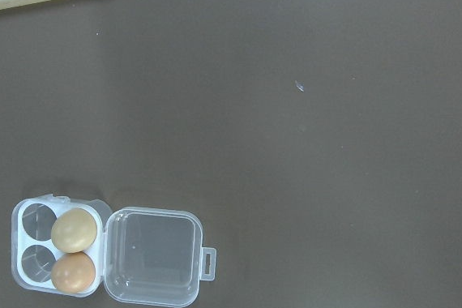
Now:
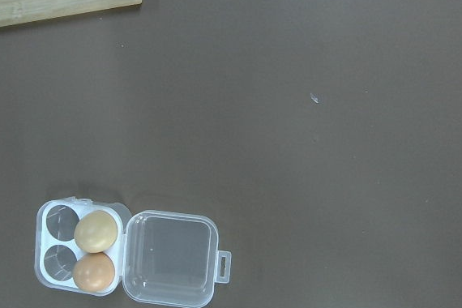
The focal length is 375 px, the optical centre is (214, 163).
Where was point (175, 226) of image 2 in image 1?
[158, 222]
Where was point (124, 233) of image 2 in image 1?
[104, 232]
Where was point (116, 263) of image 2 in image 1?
[96, 263]
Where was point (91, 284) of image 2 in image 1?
[71, 286]
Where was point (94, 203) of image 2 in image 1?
[71, 201]
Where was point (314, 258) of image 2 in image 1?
[302, 253]
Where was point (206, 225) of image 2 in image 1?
[190, 221]
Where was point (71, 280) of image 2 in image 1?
[50, 281]
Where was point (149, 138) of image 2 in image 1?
[128, 131]
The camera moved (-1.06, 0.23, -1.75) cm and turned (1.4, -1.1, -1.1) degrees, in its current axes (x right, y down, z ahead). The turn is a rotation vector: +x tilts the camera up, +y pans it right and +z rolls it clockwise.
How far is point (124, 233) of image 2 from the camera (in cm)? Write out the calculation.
Same point in image 1: (104, 232)
Lens distortion: small
Corrected for the turn = (104, 232) rotated by (-1.4, 1.1, 1.1) degrees = (110, 239)
Shift in x = 110 − 124 = -14 px
Pixels from centre = 110 − 214 = -104 px
Depth = (focal length × move right − pixels from centre × move ahead) ÷ shift = (375 × (-1.06) − (-104) × (-1.75)) ÷ (-14) = (-397.5 − 182) ÷ (-14) = -579.5 ÷ (-14) = 41.4 cm
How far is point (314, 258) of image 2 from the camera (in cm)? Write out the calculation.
Same point in image 1: (302, 253)
Lens distortion: small
Corrected for the turn = (302, 253) rotated by (-1.4, 1.1, 1.1) degrees = (308, 265)
Shift in y = 265 − 258 = 7 px, too small to triangulate
Depth by eye ≈ 41.0 cm
